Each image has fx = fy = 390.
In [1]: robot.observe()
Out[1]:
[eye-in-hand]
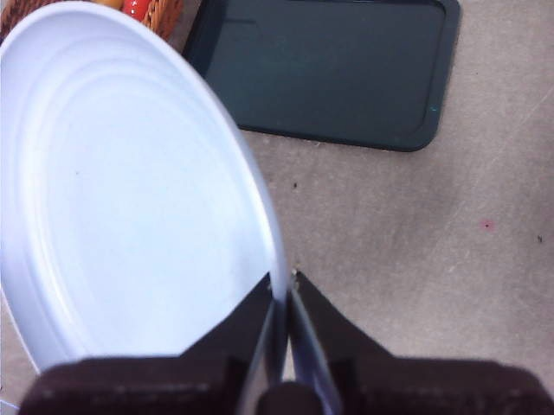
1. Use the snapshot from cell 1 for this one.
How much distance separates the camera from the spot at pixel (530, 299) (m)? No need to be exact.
roughly 0.28 m
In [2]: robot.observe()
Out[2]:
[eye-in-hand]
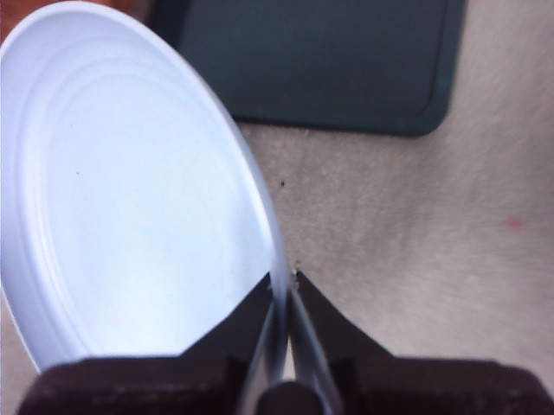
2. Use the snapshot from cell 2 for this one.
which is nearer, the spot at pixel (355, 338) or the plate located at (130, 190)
the spot at pixel (355, 338)
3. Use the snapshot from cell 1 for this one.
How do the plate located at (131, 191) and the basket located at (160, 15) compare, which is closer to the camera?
the plate
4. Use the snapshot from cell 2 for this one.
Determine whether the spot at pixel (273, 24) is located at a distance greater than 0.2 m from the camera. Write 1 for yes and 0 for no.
1
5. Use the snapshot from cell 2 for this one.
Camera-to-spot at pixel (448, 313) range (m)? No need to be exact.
roughly 0.25 m
